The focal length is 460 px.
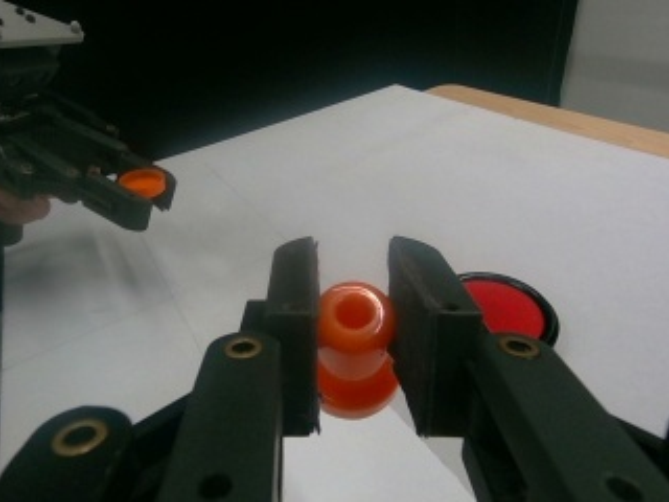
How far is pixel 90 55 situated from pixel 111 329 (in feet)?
1.698

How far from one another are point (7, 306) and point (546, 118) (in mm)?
545

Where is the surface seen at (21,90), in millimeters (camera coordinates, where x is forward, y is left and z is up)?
(254, 182, 93)

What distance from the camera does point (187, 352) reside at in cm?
26.0

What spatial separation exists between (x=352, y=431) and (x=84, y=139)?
239 millimetres

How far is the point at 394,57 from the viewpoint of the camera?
3.320 ft

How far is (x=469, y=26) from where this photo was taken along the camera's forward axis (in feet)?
3.833

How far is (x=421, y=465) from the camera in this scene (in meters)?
0.194

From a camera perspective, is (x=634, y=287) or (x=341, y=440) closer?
(x=341, y=440)

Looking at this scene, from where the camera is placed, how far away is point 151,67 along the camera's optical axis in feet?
2.275

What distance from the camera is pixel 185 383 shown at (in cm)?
24.1

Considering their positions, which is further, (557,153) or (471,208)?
(557,153)

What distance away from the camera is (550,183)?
1.218 feet

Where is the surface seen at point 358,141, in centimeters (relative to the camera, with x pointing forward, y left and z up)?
(48.2, -2.5, 11.6)

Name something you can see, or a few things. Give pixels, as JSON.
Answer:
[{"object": "orange stamp", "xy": [354, 350]}]

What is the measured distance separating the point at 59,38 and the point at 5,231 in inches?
5.58

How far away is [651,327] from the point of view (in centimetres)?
24.2

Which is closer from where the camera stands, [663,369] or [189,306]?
[663,369]
